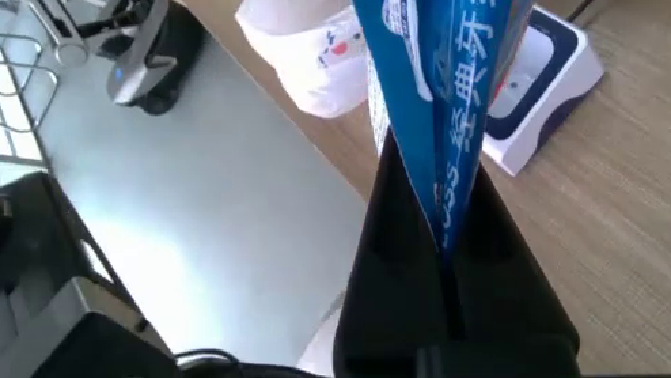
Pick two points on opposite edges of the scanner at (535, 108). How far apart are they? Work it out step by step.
Real size ≈ 10.8 cm
Edge pixels: (505, 170), (576, 27)
Size in pixels = √((576 - 505)² + (170 - 27)²) = 160 px
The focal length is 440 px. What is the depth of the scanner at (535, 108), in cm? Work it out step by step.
Depth = focal length × real size / size in pixels = 440 × 10.8 / 160 = 29.7 cm
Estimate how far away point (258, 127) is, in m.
1.678
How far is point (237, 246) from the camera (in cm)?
159.4
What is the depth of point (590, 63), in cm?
30.4
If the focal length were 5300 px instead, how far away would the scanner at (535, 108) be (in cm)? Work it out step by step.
Depth = focal length × real size / size in pixels = 5300 × 10.8 / 160 = 357.8 cm
